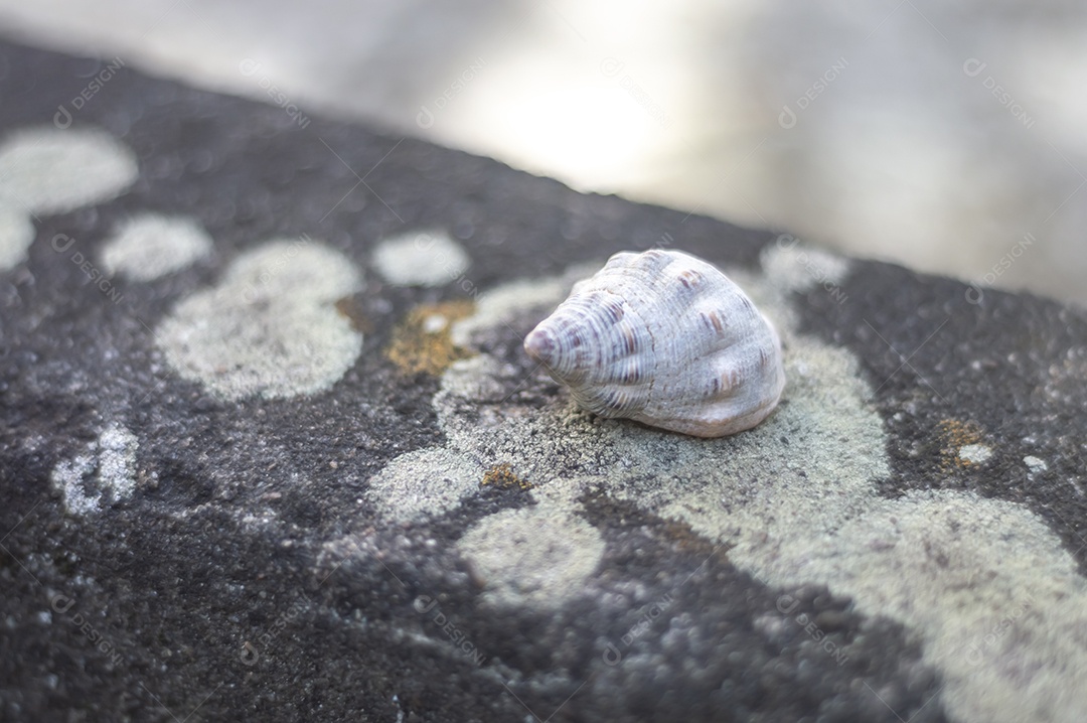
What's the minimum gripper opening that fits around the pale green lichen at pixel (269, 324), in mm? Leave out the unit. 39
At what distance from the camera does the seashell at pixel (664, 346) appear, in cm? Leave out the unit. 24.3
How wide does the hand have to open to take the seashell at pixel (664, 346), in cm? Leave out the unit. 2.9
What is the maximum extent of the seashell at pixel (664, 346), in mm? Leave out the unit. 41
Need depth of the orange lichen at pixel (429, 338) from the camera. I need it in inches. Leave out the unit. 11.0
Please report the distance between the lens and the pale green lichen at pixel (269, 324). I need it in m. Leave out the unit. 0.281
